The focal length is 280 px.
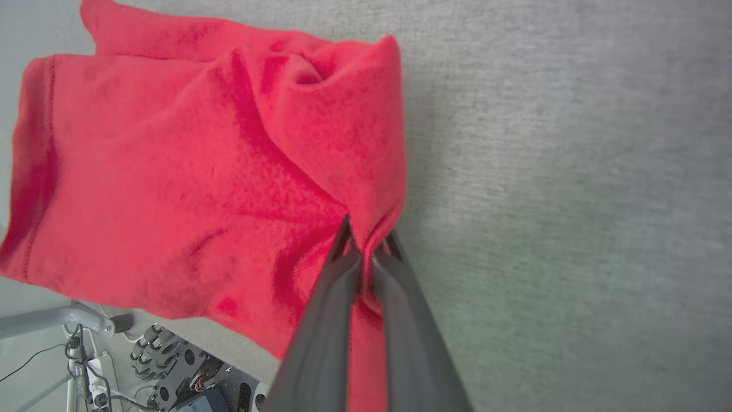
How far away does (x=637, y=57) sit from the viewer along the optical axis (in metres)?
0.09

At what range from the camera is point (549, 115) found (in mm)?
94

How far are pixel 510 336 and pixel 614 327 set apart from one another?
0.110ft

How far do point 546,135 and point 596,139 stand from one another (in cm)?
1.5

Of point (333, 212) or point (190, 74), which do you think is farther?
point (190, 74)

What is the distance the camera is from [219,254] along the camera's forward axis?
141mm

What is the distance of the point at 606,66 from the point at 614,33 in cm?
1.1

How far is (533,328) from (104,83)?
25.4 cm

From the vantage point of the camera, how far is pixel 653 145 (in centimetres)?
8.4

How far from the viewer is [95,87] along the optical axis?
162mm

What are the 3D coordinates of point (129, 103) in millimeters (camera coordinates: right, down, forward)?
(-135, -57, 155)

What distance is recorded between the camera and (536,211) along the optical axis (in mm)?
97

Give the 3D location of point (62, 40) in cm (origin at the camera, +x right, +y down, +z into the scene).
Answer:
(-26.9, -14.4, 23.0)

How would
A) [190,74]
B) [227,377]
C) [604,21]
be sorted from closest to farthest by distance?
[604,21] < [190,74] < [227,377]

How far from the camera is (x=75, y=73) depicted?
16.9cm

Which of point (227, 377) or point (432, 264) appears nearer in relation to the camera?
point (432, 264)

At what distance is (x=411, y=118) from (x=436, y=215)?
40mm

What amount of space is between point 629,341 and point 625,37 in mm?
101

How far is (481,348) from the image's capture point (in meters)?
0.11

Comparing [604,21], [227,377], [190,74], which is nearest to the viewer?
[604,21]

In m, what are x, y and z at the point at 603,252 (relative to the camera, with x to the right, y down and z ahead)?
(0.080, 0.017, 0.091)

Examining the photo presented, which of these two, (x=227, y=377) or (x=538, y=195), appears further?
(x=227, y=377)

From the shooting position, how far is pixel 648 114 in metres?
0.08
